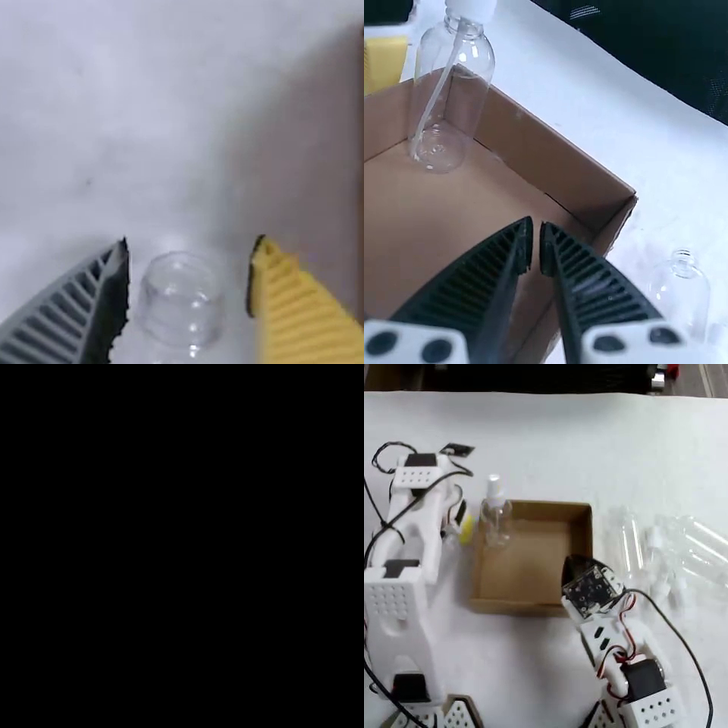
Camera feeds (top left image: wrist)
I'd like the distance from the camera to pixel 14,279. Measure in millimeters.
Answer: 134 mm
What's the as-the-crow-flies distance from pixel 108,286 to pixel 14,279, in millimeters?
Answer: 36 mm
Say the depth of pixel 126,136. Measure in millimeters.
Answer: 117 mm
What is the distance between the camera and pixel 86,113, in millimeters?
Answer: 114 mm
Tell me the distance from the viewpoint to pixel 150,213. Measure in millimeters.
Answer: 126 mm
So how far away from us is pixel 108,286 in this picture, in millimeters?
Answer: 111 mm
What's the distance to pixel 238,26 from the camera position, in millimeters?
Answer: 107 mm
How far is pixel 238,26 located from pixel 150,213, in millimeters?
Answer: 48 mm
